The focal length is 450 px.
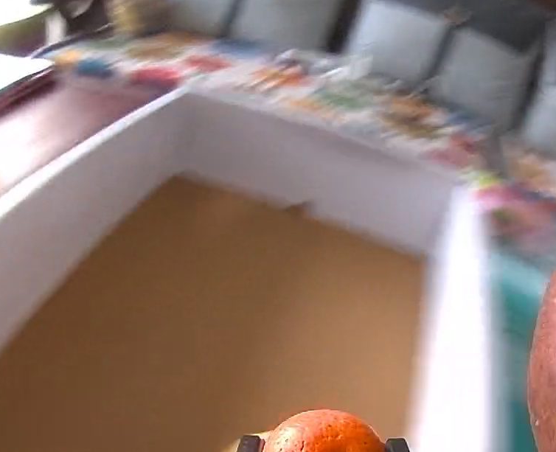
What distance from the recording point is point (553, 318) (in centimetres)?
9.3

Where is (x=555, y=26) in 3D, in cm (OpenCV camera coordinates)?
(78.0, -65.1, 108.6)

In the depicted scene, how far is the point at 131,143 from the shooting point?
37.9 centimetres

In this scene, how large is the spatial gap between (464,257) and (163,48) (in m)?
1.093

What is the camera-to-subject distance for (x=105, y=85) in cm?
89.4

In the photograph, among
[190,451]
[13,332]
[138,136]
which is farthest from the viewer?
[138,136]

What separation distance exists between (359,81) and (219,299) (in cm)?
96.8

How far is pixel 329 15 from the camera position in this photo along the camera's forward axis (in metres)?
1.287

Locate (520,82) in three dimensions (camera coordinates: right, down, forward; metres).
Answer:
(0.681, -0.459, 1.159)

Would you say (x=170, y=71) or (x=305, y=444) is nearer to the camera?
(x=305, y=444)

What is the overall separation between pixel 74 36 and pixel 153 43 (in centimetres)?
27.0

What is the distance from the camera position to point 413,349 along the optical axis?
0.340 metres

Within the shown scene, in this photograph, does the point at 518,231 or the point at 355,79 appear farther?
the point at 355,79

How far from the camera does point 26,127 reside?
707 mm

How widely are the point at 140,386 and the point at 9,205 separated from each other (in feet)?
0.474

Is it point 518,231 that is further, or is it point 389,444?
point 518,231

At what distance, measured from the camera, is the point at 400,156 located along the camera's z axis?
40.9cm

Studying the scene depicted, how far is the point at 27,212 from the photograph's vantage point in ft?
0.883

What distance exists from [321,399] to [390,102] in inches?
38.11

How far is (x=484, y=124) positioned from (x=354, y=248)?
38.17 inches

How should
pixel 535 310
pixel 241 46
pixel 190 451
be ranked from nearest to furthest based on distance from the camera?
pixel 190 451 < pixel 535 310 < pixel 241 46

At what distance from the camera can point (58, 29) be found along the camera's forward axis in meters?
1.231

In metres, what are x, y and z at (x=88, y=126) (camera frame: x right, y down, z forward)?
(-0.325, -0.186, 0.735)
